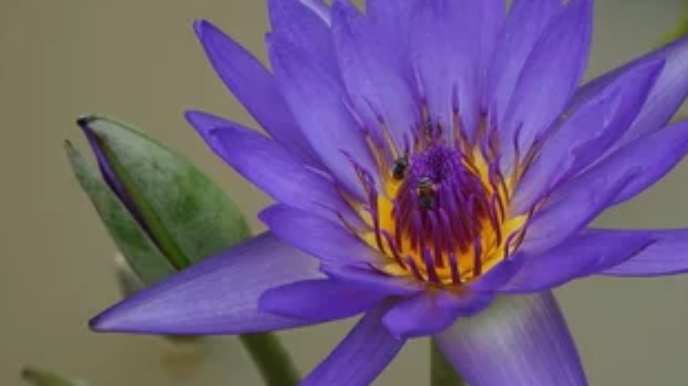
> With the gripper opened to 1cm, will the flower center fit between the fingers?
No
